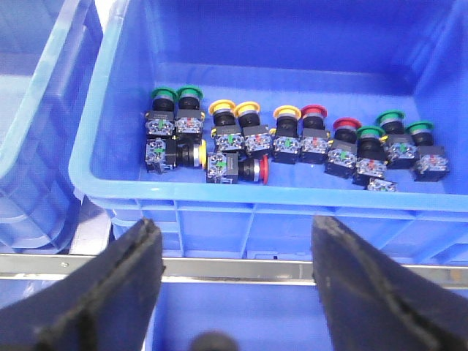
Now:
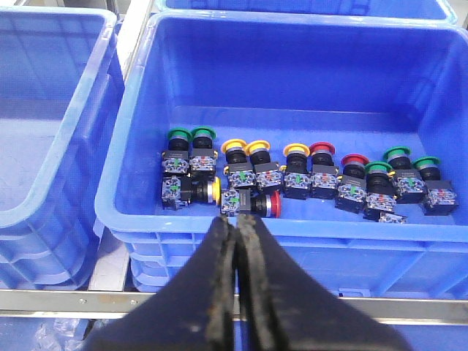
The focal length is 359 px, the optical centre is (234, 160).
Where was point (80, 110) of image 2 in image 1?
[52, 65]
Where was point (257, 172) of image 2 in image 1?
[245, 136]
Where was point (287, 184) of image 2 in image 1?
[276, 148]
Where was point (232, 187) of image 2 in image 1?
[220, 151]
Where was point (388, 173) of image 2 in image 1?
[380, 138]
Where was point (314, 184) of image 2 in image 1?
[303, 149]
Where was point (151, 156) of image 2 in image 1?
[133, 116]
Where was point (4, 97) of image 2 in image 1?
out of view
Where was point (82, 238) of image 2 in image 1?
[61, 201]
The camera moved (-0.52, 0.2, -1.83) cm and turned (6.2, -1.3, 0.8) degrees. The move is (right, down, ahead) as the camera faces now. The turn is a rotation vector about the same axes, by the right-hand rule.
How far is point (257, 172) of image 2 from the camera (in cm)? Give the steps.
Match in image 1: (245, 136)
Lens distortion: small
With the camera's turn undone = (245, 136) rotated by (-6.2, 1.3, -0.8) degrees = (253, 175)
Shift in x = 253 - 257 = -4 px, too small to triangulate
Depth ~ 47.9 cm
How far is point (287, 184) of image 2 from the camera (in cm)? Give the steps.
Match in image 1: (276, 148)
Lens distortion: small
With the camera's turn undone = (276, 148) rotated by (-6.2, 1.3, -0.8) degrees = (284, 186)
Shift in x = 284 - 287 = -3 px, too small to triangulate
Depth ~ 47.5 cm
